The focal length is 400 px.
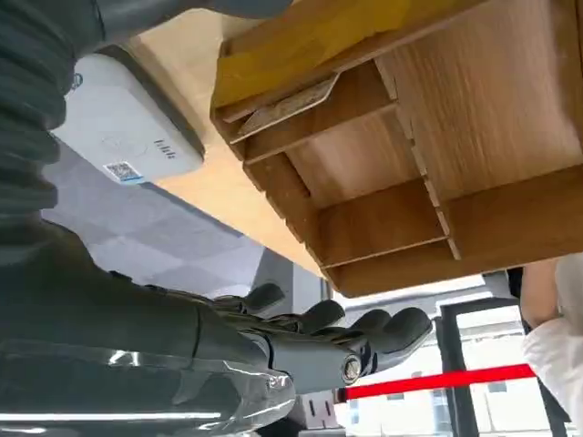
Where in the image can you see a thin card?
[288,104]

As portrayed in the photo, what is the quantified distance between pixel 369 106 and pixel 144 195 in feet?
5.875

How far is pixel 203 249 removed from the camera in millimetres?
2417

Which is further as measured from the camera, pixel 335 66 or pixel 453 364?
pixel 453 364

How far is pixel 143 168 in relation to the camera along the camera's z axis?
1.123 ft

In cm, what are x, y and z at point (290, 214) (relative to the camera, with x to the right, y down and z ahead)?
(0.0, -0.3, 28.1)

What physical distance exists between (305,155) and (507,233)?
0.501 ft

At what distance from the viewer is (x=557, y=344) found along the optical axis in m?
0.796

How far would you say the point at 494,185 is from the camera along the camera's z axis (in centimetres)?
27.5

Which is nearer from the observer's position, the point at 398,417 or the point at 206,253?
the point at 206,253

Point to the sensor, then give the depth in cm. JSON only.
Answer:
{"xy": [123, 127], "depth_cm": 29.8}

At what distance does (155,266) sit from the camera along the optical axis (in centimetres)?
263.9

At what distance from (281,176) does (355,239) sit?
0.072 meters

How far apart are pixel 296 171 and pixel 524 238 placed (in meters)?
0.170

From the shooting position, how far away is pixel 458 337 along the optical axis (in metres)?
3.350

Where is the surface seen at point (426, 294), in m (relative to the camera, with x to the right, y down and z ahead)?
(1.130, 0.635, 3.199)

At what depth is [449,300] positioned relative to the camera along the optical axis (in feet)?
10.487

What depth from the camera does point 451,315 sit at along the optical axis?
3.356 meters
